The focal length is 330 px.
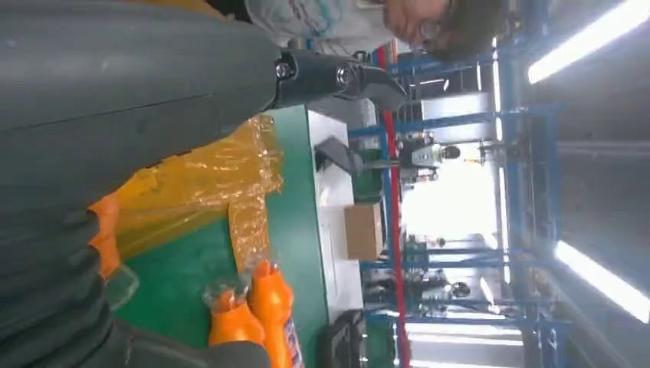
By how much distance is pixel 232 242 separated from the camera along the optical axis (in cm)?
50.1

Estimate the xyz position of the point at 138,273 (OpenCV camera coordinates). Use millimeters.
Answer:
(-202, 92, 344)

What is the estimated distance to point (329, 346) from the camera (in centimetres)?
81.1

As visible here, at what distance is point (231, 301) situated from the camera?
42.3 centimetres

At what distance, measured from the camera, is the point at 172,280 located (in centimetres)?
38.6

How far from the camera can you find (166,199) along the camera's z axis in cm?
38.0

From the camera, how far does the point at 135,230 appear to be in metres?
0.341

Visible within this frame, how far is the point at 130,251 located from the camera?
0.336 m

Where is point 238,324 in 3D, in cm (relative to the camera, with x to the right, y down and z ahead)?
(-11.7, 17.9, 42.0)

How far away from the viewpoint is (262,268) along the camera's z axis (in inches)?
19.93

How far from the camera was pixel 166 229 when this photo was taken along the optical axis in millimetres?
382
